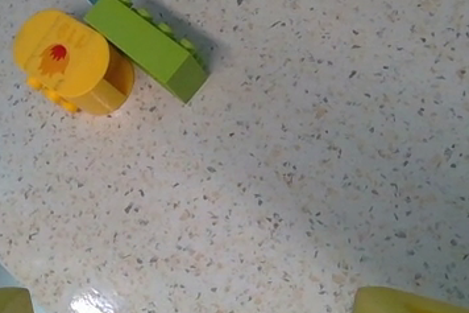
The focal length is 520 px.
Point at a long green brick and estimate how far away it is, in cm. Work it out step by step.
Position in the image: (149, 45)
Opposite edges: (98, 1), (201, 85)
Size in pixels = √((201 - 98)² + (85 - 1)²) = 133 px
Real size ≈ 6.9 cm
Depth = focal length · real size / size in pixels = 520 · 6.9 / 133 = 27.0 cm
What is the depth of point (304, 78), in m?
0.26
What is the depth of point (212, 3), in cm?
28.5
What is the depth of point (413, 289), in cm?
21.3
